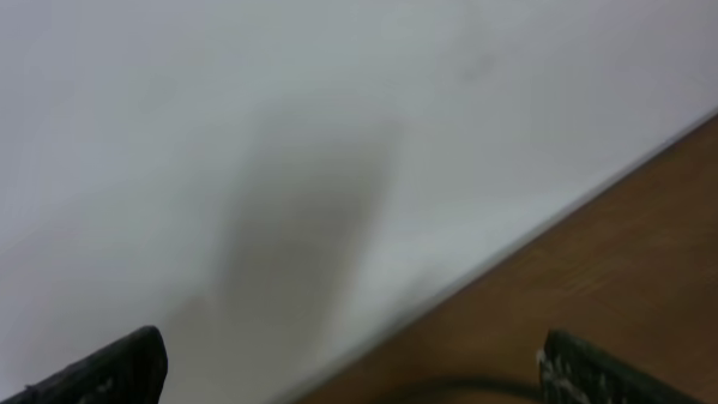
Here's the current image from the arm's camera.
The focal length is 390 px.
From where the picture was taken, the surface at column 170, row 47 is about 146mm away.
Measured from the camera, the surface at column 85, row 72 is 145mm away.
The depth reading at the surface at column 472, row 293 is 211mm.
